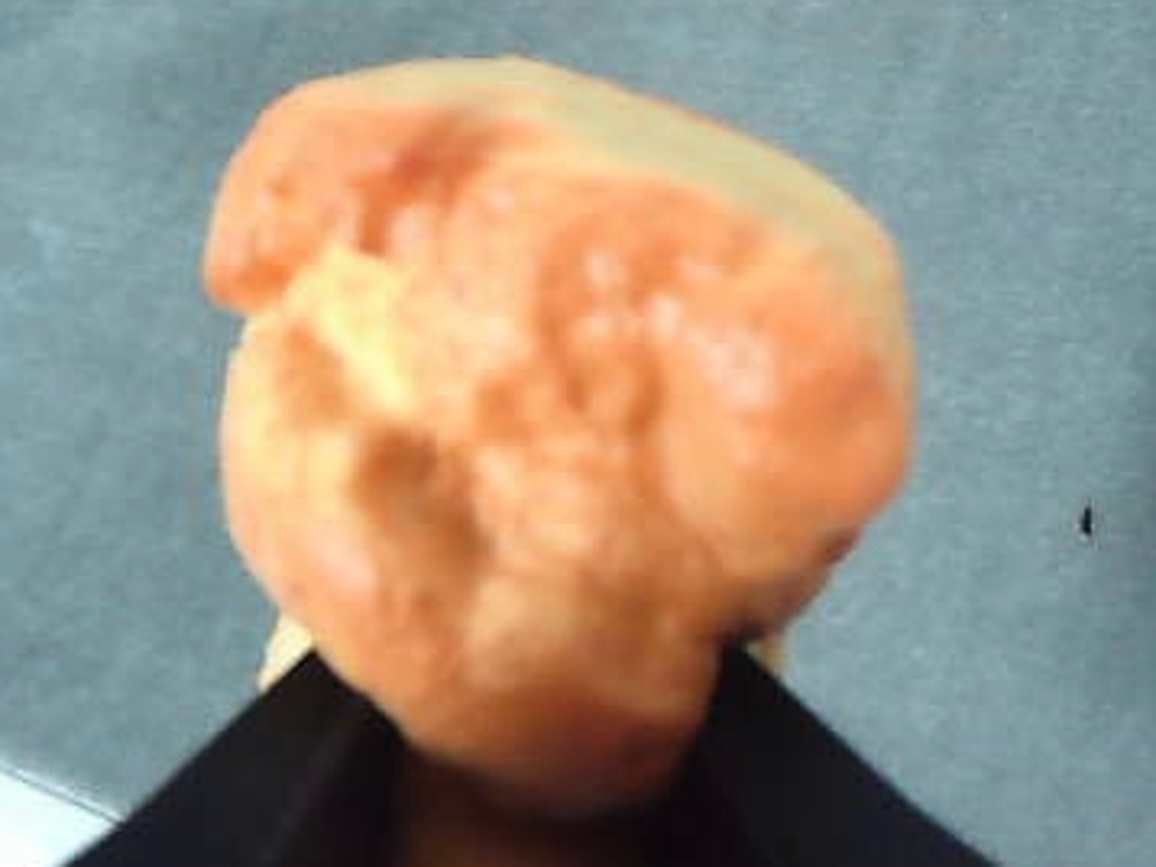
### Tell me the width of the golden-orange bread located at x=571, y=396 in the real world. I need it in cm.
roughly 5.0 cm

